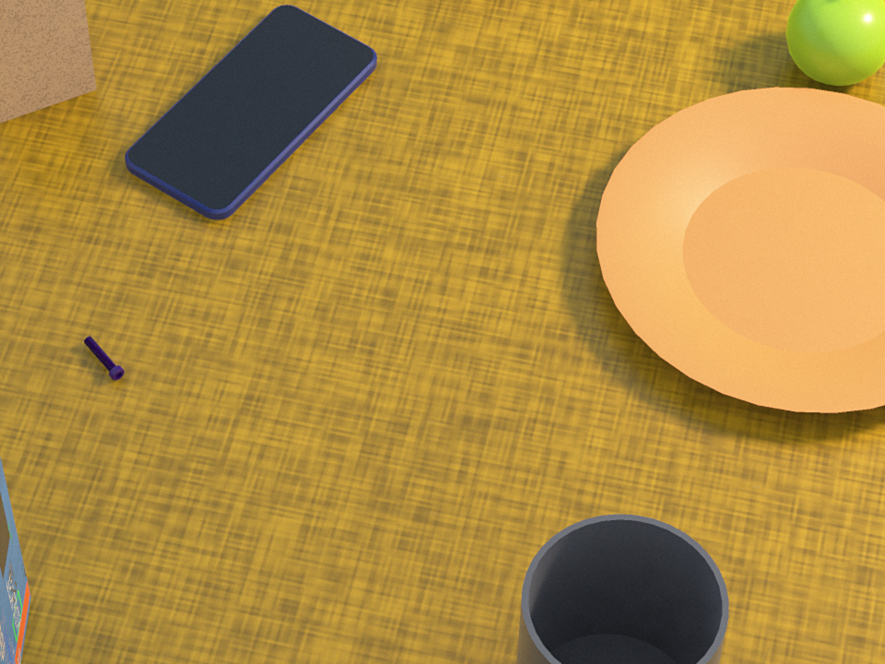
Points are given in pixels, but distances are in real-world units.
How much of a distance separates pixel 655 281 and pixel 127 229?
28.4 centimetres

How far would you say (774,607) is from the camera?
1.270 metres

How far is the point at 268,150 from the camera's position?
4.684ft

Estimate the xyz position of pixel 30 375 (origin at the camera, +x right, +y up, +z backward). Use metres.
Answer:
(-0.212, -0.023, -1.346)

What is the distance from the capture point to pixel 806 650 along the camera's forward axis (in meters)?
1.256

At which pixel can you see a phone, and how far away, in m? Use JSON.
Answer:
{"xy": [251, 112], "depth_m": 1.444}

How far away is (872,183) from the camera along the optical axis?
4.671 ft

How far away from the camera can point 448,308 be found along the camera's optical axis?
54.16 inches

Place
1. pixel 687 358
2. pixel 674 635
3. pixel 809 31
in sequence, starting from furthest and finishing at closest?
pixel 809 31, pixel 687 358, pixel 674 635

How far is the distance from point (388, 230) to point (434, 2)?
0.170 metres

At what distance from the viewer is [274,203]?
1416 mm

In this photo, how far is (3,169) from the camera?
1.428 metres

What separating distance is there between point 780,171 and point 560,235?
12.8cm

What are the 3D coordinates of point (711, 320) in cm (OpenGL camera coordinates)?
(14.1, 0.6, -136.7)

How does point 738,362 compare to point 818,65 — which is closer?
point 738,362

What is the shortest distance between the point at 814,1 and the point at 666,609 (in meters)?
0.395

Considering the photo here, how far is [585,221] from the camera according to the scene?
1.412 metres

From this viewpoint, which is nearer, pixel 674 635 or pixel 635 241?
pixel 674 635
